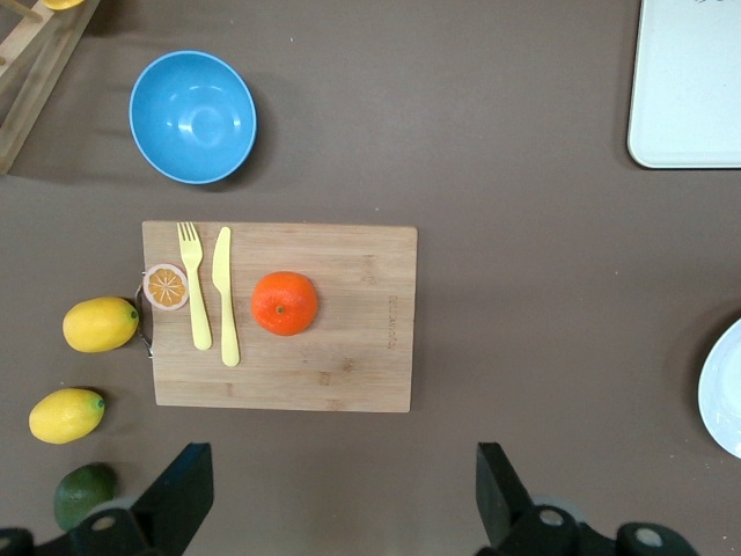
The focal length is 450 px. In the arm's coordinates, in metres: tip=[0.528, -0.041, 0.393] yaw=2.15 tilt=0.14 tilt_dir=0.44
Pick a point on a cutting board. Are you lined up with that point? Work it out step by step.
Cutting board: at (349, 364)
Going straight down, the gripper lands at: (371, 262)
Offset right in the image: about -0.031 m
Offset up in the image: about -0.129 m
Image right, in the arm's axes = (cos(yaw), sin(yaw)) = (cos(2.15), sin(2.15)) = (-0.547, 0.837)
Image up, in the arm's axes = (-sin(yaw), cos(yaw)) = (-0.837, -0.547)
Move = offset right * image right + offset up * image up = -0.031 * (-0.547, 0.837) + (-0.129) * (-0.837, -0.547) = (0.125, 0.045) m
New position = tip + move = (0.528, -0.041) + (0.125, 0.045) = (0.653, 0.004) m
Distance to move = sqrt(0.125^2 + 0.045^2) = 0.133 m
Lined up (within 0.02 m)? 0.133 >= 0.02, so no
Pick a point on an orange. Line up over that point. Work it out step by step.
Orange: at (284, 295)
Going straight down, the gripper lands at: (371, 262)
Offset right in the image: about -0.097 m
Offset up in the image: about -0.025 m
Image right, in the arm's axes = (cos(yaw), sin(yaw)) = (cos(2.15), sin(2.15)) = (-0.547, 0.837)
Image up, in the arm's axes = (-sin(yaw), cos(yaw)) = (-0.837, -0.547)
Move = offset right * image right + offset up * image up = -0.097 * (-0.547, 0.837) + (-0.025) * (-0.837, -0.547) = (0.074, -0.068) m
New position = tip + move = (0.528, -0.041) + (0.074, -0.068) = (0.602, -0.109) m
Distance to move = sqrt(0.074^2 + (-0.068)^2) = 0.100 m
Lined up before moving (within 0.02 m)? 0.100 >= 0.02, so no
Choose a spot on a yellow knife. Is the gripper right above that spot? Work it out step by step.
Yellow knife: at (222, 260)
Going straight down, the gripper lands at: (371, 262)
Offset right in the image: about -0.181 m
Offset up in the image: about 0.007 m
Image right, in the arm's axes = (cos(yaw), sin(yaw)) = (cos(2.15), sin(2.15)) = (-0.547, 0.837)
Image up, in the arm's axes = (-sin(yaw), cos(yaw)) = (-0.837, -0.547)
Move = offset right * image right + offset up * image up = -0.181 * (-0.547, 0.837) + 0.007 * (-0.837, -0.547) = (0.093, -0.155) m
New position = tip + move = (0.528, -0.041) + (0.093, -0.155) = (0.621, -0.196) m
Distance to move = sqrt(0.093^2 + (-0.155)^2) = 0.181 m
Lined up (within 0.02 m)? 0.181 >= 0.02, so no
